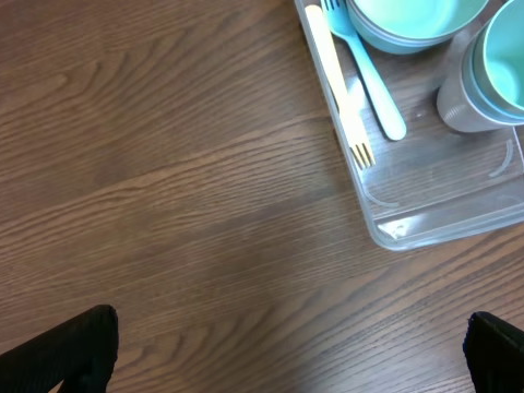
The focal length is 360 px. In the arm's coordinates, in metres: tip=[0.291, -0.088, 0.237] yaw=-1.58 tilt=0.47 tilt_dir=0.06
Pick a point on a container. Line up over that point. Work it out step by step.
Container: at (453, 185)
Where the gripper would land: (302, 237)
Error right in the picture ≈ 0.143 m
Error up in the picture ≈ 0.051 m
Picture right, in the arm's axes = (cos(yaw), sin(yaw)) = (cos(-1.58), sin(-1.58)) = (-0.009, -1.000)
Picture up, in the arm's axes = (-sin(yaw), cos(yaw)) = (1.000, -0.009)
Move = error right · picture right + error up · picture up = 0.143 · (-0.009, -1.000) + 0.051 · (1.000, -0.009) = (0.050, -0.143) m
New position = tip + move = (0.291, -0.088) + (0.050, -0.143) = (0.341, -0.231) m
Length of the move = √(0.050² + (-0.143)²) = 0.151 m
Already lined up (within 0.02 m)? 0.151 ≥ 0.02, so no
